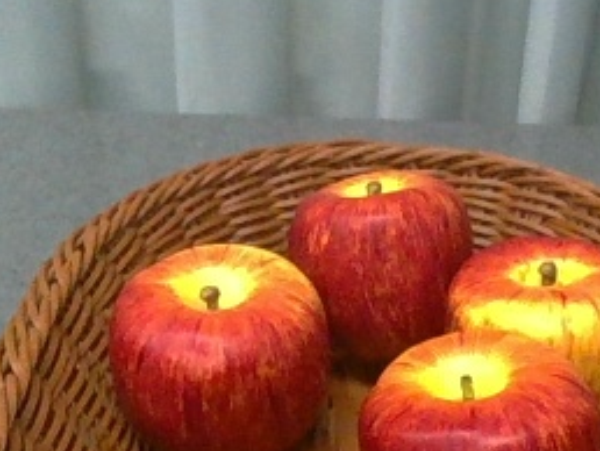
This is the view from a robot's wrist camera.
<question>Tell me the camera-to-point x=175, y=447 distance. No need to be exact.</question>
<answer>29cm</answer>
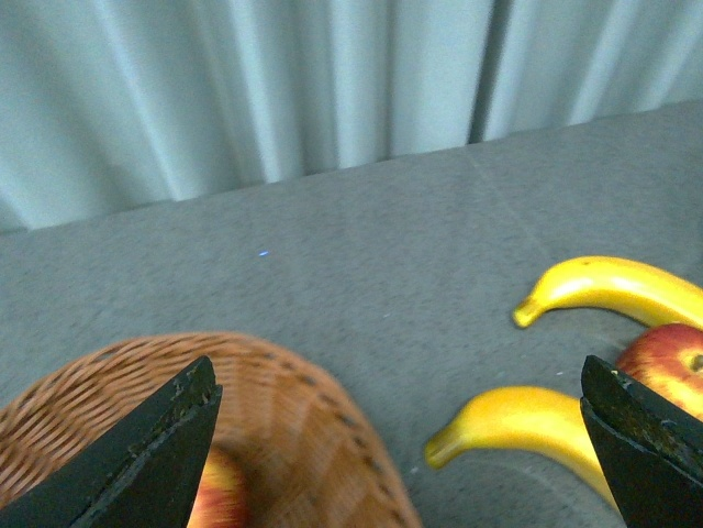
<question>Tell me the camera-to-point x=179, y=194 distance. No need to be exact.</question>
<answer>46cm</answer>
